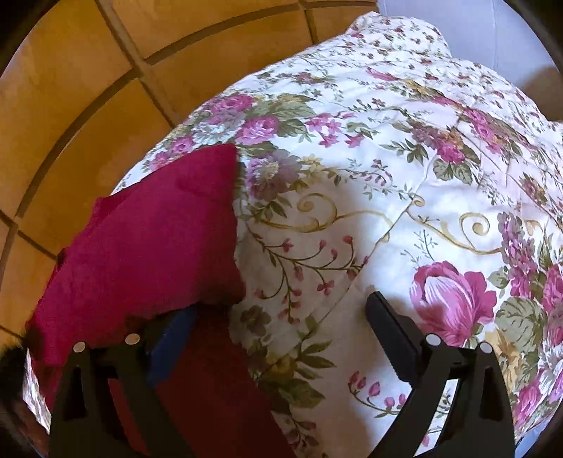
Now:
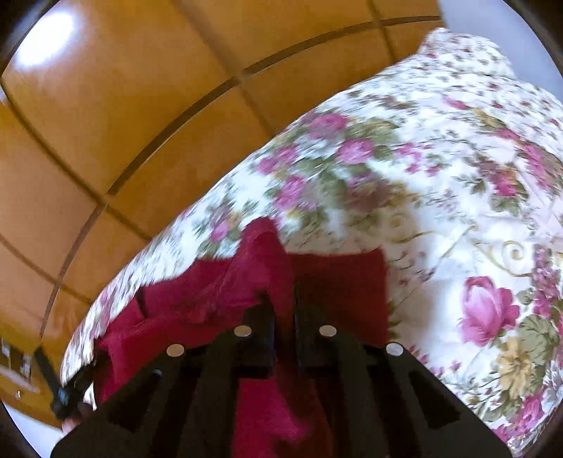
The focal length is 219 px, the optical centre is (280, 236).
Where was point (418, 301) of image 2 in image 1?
[351, 309]
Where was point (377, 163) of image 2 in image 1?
[284, 140]
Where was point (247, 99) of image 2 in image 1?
[147, 91]
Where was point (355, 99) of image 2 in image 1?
[265, 79]
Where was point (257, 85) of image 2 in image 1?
[159, 74]
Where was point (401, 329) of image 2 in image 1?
[332, 351]
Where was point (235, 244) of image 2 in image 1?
hidden
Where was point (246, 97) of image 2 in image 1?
[146, 88]
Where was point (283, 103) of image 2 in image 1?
[186, 91]
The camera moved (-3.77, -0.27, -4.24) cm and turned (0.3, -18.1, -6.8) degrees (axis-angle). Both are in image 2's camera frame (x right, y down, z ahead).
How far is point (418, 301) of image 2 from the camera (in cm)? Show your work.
In image 1: (351, 309)
Lens distortion: too large to triangulate
Depth ≈ 13.3 cm
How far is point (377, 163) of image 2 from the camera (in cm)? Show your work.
In image 1: (284, 140)
Lens distortion: too large to triangulate
Depth ≈ 22.8 cm
